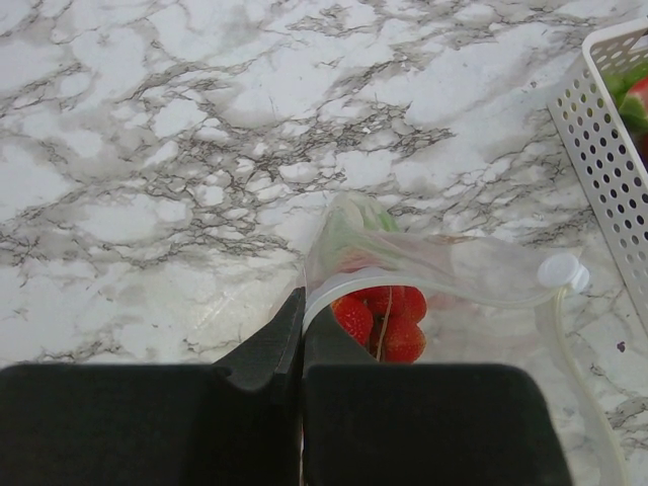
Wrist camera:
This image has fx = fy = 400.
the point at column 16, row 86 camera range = 43.6 cm
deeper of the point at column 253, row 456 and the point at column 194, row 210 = the point at column 194, row 210
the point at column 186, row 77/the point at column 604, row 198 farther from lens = the point at column 186, row 77
